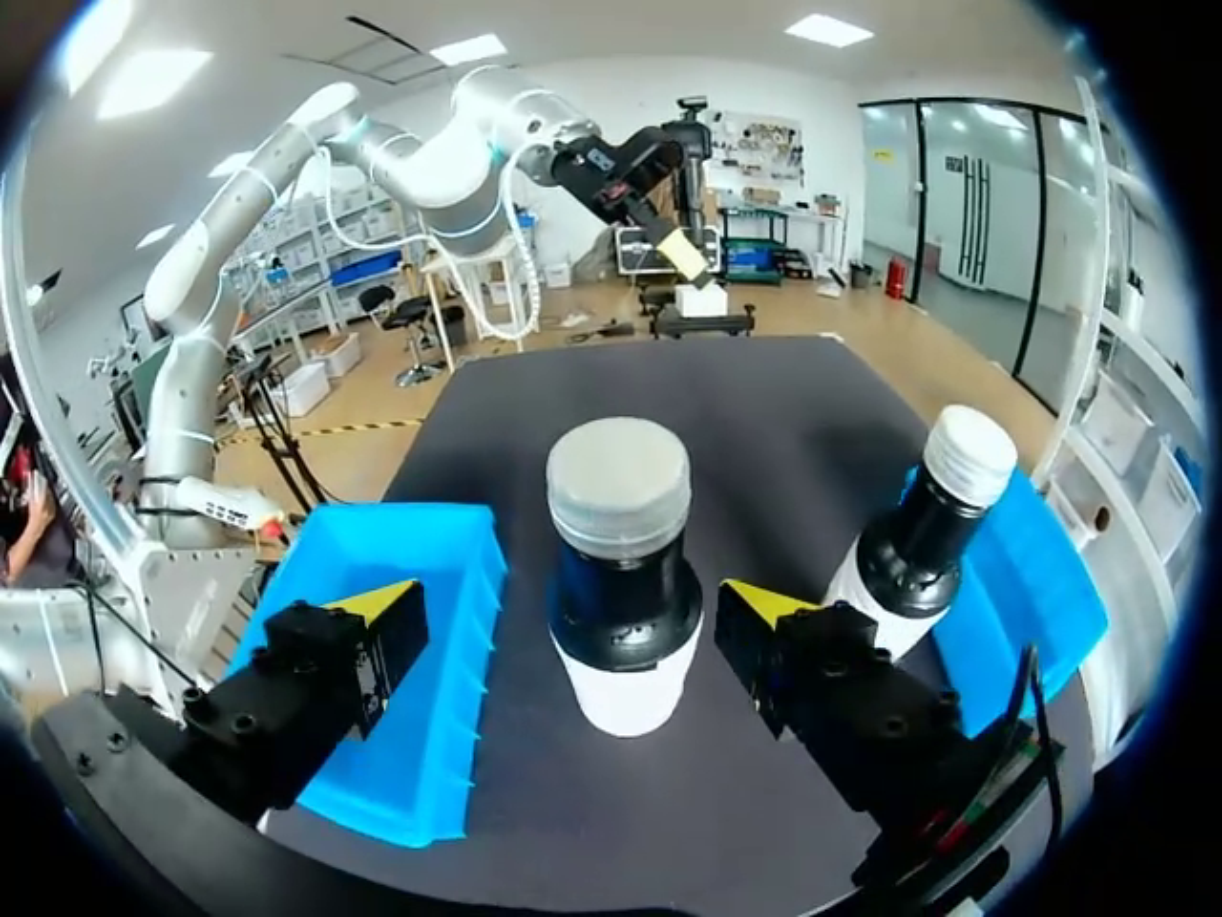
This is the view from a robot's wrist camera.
1. Claim one: the bottle at column 898, row 574 sits left of the cap at column 617, row 469. Claim two: the bottle at column 898, row 574 sits right of the cap at column 617, row 469. Which claim is false, the first claim or the second claim?
The first claim.
2. The bottle at column 898, row 574 would end up on which side, right or left, if the picture were turned through 360°?
Right.
3. Suppose two copies of the blue bin at column 333, row 554 slid sideways at the same speed in opposite directions. Which way, left or right, is the one that exits the photo first going?
Left.
